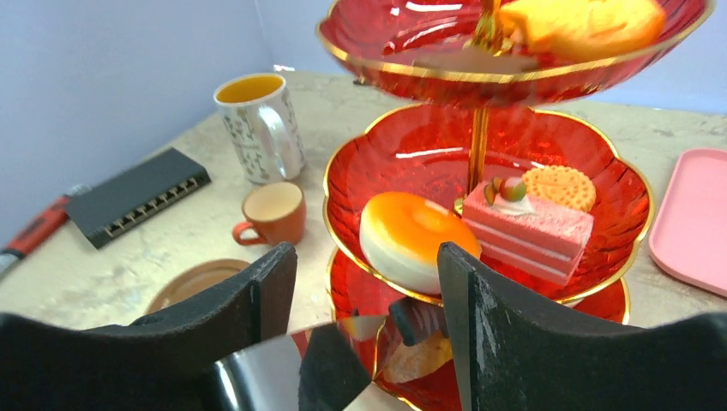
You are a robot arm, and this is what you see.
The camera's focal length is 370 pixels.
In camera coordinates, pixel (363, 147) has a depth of 27.6 centimetres.
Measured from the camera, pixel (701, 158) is 43.2 centimetres away.
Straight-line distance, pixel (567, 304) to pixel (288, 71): 76.9 centimetres.
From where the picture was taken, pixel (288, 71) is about 80.7 centimetres away.
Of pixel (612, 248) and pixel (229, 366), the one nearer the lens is pixel (229, 366).
